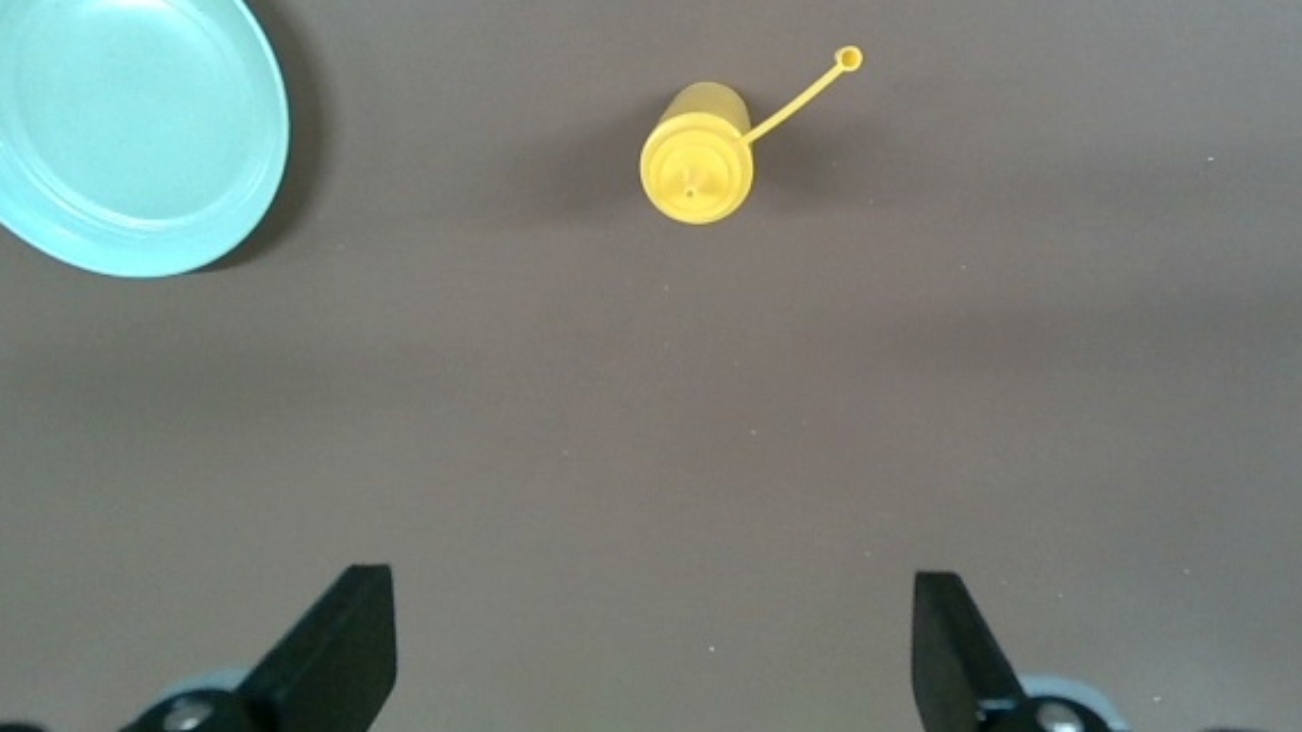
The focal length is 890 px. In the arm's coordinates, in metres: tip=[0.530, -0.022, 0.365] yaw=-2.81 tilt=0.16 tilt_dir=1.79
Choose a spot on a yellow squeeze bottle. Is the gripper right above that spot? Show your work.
Yellow squeeze bottle: pixel (696, 152)
Where the gripper would land: (704, 201)
Offset right in the image ≈ 0.000 m
Offset up in the image ≈ 0.051 m
Image right, in the arm's axes = (cos(yaw), sin(yaw)) = (cos(-2.81), sin(-2.81)) = (-0.946, -0.326)
Image up, in the arm's axes = (-sin(yaw), cos(yaw)) = (0.326, -0.946)
Move = offset right × image right + offset up × image up = 0.000 × (-0.946, -0.326) + 0.051 × (0.326, -0.946) = (0.017, -0.048) m
Target = tip + move = (0.530, -0.022) + (0.017, -0.048) = (0.547, -0.070) m
Length of the move = √(0.017² + (-0.048)²) = 0.051 m
Lined up (within 0.02 m)? 0.051 ≥ 0.02, so no
